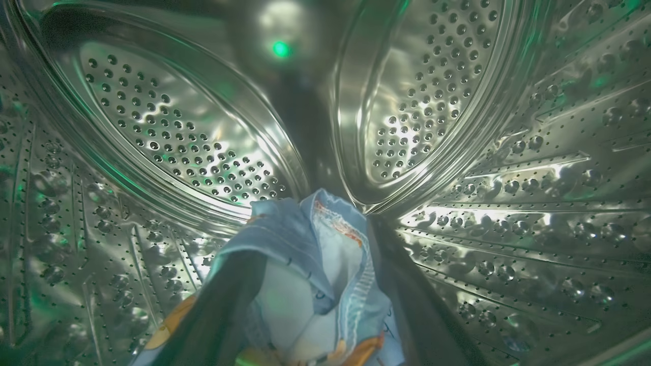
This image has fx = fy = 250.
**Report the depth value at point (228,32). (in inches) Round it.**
It's roughly 9 inches from the lens.

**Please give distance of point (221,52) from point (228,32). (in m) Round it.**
0.02 meters or so.

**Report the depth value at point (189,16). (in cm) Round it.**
22 centimeters, roughly.

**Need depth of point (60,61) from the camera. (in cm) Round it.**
Approximately 22 centimeters.

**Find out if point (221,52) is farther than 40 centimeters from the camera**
Nope.

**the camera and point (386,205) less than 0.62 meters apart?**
Yep.

